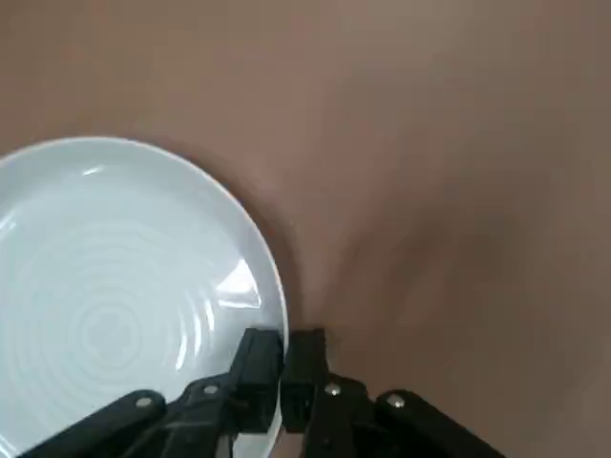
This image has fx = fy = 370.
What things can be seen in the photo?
A pale plate and a black gripper are in view over a plain brown surface.

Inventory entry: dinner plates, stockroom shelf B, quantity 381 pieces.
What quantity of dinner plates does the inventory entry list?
381 pieces

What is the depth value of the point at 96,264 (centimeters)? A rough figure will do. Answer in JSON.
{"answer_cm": 17}

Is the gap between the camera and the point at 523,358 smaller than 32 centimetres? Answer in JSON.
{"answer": true}

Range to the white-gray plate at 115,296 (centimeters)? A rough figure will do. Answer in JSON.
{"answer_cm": 17}

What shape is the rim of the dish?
The rim is round, though part of it is out of view.

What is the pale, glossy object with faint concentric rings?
It is a plate.

